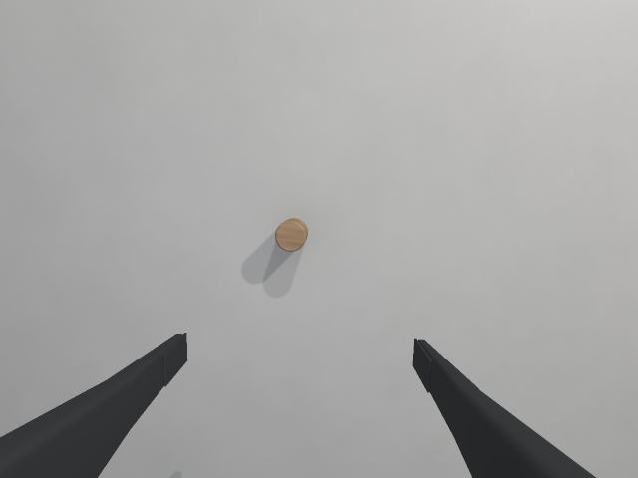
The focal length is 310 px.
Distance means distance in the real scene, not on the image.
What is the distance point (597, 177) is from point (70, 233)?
1.397 feet

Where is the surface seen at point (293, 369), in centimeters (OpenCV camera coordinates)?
(-2.2, 11.4, 27.2)

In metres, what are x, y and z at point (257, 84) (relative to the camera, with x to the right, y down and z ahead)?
(-0.047, -0.119, 0.239)

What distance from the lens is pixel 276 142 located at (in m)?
0.245

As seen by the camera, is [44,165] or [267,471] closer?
[44,165]

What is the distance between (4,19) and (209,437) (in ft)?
1.235

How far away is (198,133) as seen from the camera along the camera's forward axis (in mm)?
245

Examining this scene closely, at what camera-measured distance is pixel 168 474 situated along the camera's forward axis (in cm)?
28.9

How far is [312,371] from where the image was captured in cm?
27.1

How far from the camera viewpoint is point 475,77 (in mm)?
235

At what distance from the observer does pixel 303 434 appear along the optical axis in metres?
0.280

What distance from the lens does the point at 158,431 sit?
0.929 feet

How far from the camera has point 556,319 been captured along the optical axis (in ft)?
0.852

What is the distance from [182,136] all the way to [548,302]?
326 millimetres

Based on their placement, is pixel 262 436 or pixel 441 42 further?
pixel 262 436

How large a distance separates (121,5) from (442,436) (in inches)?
17.21

